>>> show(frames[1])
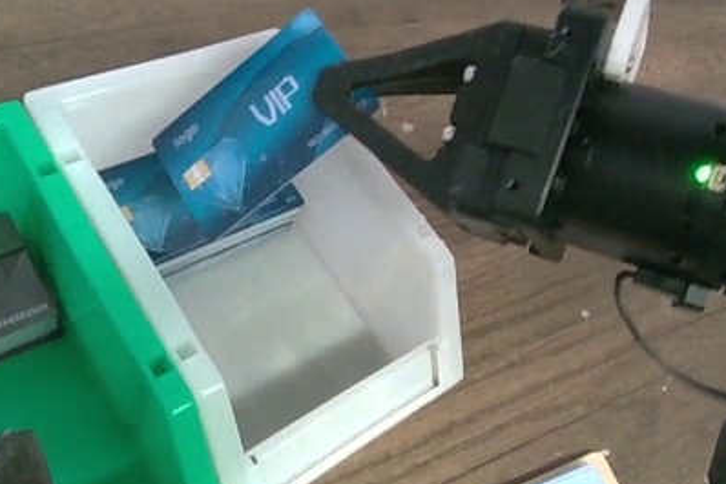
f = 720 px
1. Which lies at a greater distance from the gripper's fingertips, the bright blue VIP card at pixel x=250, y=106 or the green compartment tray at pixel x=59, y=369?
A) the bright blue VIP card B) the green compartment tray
B
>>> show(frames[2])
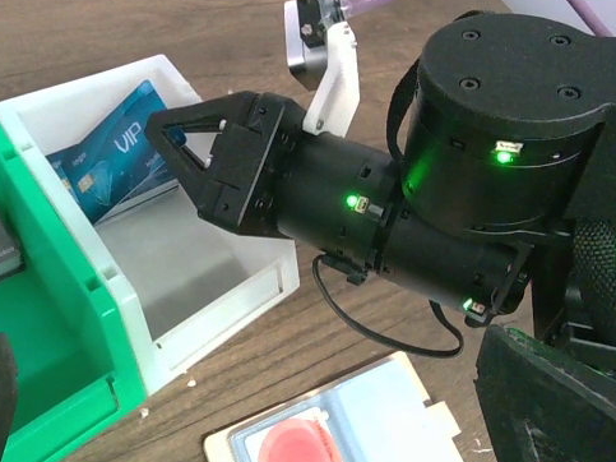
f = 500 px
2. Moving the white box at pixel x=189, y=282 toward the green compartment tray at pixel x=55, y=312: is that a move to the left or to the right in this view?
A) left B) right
A
